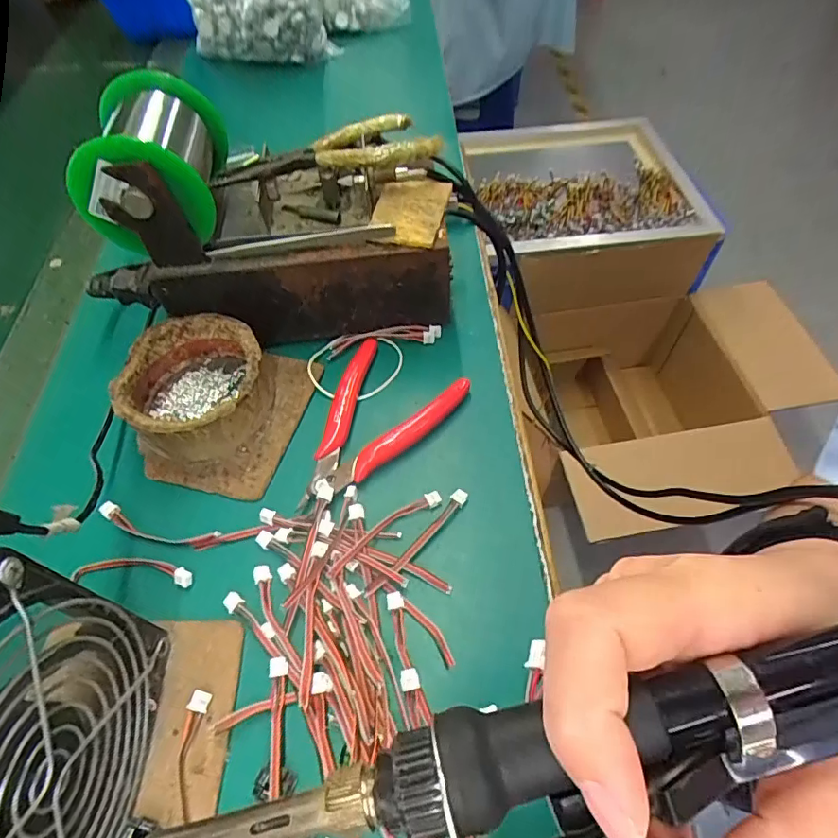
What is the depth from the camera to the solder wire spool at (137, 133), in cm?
30.5
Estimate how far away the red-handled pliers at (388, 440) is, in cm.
31.6
